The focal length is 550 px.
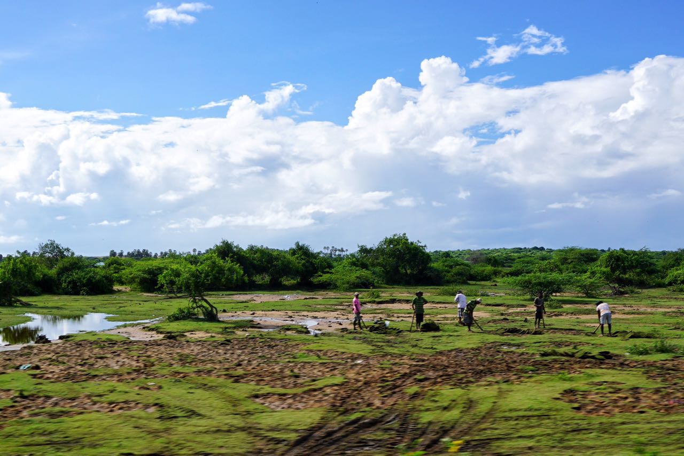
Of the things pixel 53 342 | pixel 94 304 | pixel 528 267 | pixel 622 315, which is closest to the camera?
pixel 53 342

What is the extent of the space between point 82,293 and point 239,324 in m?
35.2

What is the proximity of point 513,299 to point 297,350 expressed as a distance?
29.6 metres

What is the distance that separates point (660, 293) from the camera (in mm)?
50406

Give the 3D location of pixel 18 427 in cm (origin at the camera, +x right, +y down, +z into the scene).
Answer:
(-547, 338, 934)

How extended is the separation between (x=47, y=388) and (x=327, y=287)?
192 feet

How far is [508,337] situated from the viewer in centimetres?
2117

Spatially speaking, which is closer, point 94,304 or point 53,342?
point 53,342

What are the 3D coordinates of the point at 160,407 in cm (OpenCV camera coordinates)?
(-354, 349, 1076)

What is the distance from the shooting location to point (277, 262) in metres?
69.8

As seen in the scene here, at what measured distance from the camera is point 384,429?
9.33 m

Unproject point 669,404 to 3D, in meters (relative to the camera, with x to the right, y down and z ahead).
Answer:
(5.87, 3.17, 9.91)

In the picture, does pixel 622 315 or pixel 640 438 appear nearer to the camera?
pixel 640 438

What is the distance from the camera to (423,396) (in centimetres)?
1137

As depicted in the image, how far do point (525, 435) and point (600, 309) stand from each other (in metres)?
14.7

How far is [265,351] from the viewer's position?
18.4m

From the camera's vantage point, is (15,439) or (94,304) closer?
(15,439)

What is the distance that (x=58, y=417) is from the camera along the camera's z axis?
10070 millimetres

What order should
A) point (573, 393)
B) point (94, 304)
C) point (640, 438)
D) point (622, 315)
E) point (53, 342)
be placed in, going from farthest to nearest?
point (94, 304) → point (622, 315) → point (53, 342) → point (573, 393) → point (640, 438)

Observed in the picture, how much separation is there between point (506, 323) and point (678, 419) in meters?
18.5

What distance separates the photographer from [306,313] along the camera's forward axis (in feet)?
116

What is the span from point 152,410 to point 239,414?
170 cm

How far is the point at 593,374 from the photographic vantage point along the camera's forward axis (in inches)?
503
